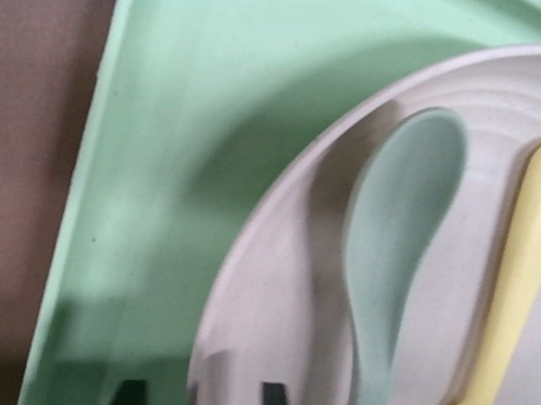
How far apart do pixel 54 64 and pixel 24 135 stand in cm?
2.0

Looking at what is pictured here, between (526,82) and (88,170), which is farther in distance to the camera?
(526,82)

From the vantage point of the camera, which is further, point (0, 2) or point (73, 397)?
point (73, 397)

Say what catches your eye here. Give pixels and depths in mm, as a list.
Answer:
- tray [192,141]: 147 mm
- spoon [392,240]: 152 mm

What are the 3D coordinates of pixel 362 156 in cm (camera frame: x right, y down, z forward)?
(2.6, -1.3, 15.8)

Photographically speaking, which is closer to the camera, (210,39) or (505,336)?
(210,39)

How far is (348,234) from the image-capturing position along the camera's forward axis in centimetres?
14.6

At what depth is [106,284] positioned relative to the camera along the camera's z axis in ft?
0.48

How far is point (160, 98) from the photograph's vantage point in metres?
0.14

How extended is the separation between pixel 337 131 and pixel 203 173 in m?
0.04

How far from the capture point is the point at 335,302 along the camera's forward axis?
169mm

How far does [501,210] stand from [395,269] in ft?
0.18

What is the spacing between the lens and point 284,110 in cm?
15.6

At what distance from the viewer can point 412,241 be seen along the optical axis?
15.4cm

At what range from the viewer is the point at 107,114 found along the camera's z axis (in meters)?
0.14

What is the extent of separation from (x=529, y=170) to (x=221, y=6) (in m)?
0.11

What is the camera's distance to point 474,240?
0.615 ft

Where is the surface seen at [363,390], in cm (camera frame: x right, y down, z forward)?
(2.9, 5.8, 16.6)
